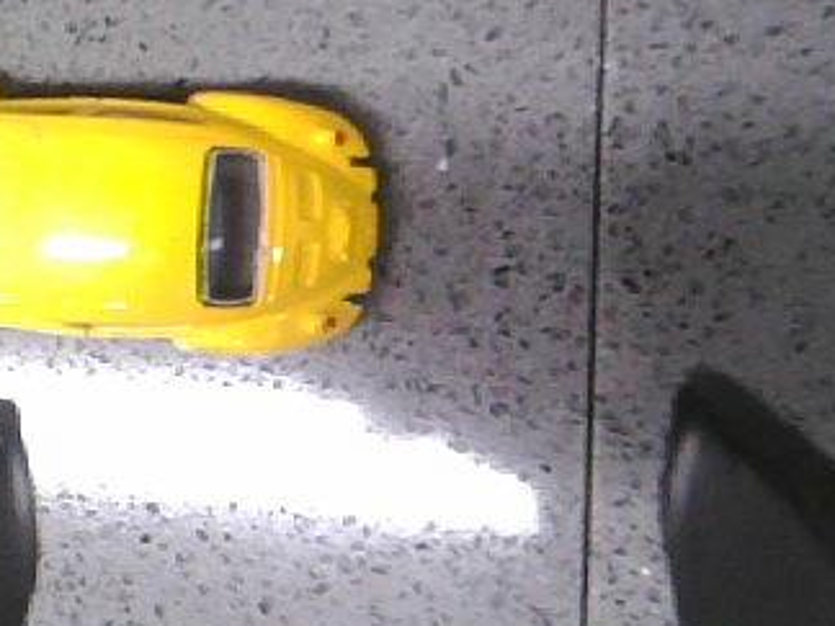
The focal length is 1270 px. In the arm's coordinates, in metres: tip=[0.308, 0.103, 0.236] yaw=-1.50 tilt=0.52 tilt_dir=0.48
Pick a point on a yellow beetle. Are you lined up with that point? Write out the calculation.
Yellow beetle: at (96, 217)
Spot straight below the gripper: (518, 381)
Error right in the picture ≈ -0.063 m
Error up in the picture ≈ 0.031 m
Picture right, in the arm's axes = (cos(yaw), sin(yaw)) = (cos(-1.50), sin(-1.50)) = (0.071, -0.997)
Picture up, in the arm's axes = (-sin(yaw), cos(yaw)) = (0.997, 0.071)
Move = error right × picture right + error up × picture up = -0.063 × (0.071, -0.997) + 0.031 × (0.997, 0.071) = (0.026, 0.065) m
New position = tip + move = (0.308, 0.103) + (0.026, 0.065) = (0.334, 0.168) m
Distance to move = √(0.026² + 0.065²) = 0.070 m
Lined up (within 0.02 m)? 0.070 ≥ 0.02, so no
